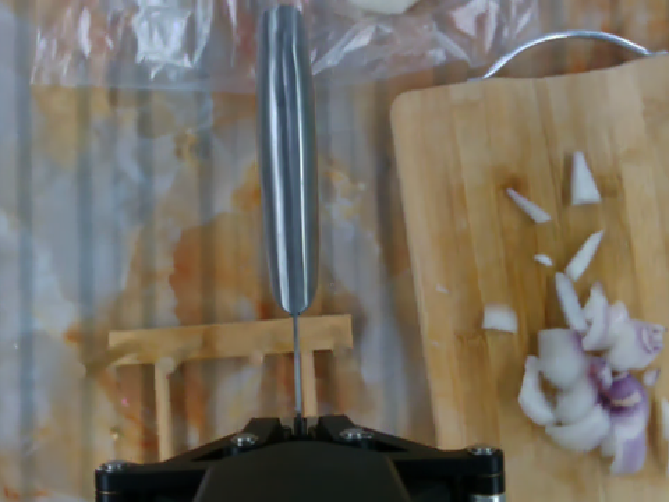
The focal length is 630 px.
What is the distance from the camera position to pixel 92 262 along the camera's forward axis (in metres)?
0.416

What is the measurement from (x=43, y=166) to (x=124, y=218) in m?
0.064

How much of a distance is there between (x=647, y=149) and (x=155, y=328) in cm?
34.0

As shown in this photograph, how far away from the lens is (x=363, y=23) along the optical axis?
1.392 feet

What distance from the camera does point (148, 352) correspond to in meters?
0.398

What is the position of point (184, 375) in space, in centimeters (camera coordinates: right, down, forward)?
(-10.0, 8.3, 41.5)

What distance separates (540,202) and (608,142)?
59mm

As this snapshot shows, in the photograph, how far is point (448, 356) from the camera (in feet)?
1.334

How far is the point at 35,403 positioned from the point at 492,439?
0.300 m

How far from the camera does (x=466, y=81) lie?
1.394 feet

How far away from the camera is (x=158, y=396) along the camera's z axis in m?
0.412

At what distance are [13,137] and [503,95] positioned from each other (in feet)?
1.070

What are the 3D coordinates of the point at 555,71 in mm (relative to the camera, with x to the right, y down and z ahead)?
(148, -120, 434)

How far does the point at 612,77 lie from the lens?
1.376 ft

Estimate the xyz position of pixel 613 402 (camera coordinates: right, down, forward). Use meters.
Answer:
(0.171, 0.093, 0.395)

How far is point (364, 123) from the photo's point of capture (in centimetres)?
42.8

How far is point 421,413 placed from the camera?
422 millimetres

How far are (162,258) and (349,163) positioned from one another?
0.463 feet
